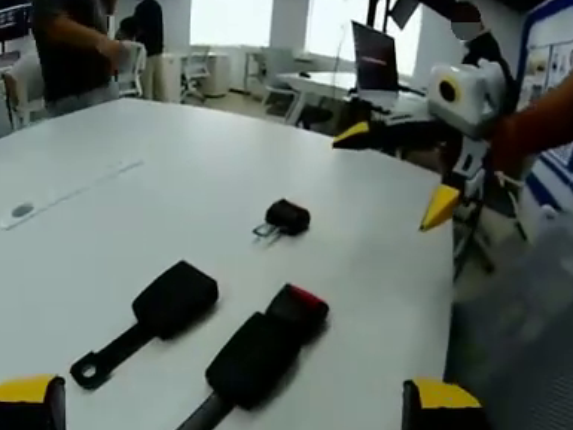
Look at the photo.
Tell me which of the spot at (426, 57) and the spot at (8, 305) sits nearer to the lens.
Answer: spot at (8, 305)
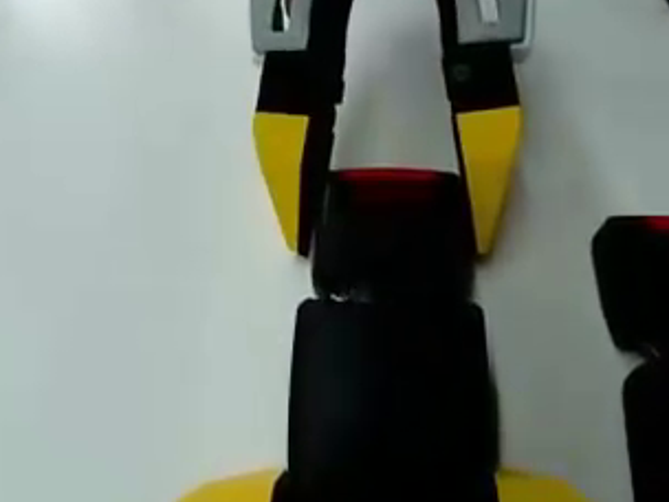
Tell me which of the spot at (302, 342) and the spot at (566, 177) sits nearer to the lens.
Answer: spot at (302, 342)
